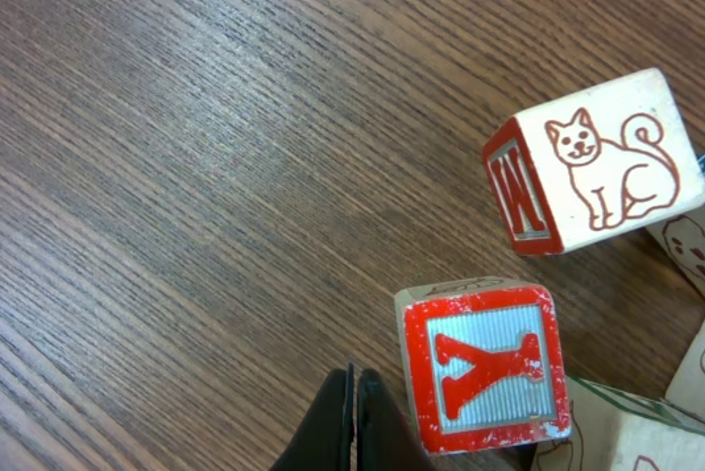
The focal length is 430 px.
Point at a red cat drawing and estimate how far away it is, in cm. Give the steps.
Pixel: (596, 160)
Opposite edges: (571, 178), (660, 143)
Span in pixels = sqrt((660 - 571)**2 + (178 - 143)**2) = 96 px
Actual span ~ 1.9 cm
Distance = focal length * actual span / span in pixels = 430 * 1.9 / 96 = 8.5 cm
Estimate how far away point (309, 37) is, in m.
0.12
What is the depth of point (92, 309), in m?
0.12
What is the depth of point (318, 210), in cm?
11.6
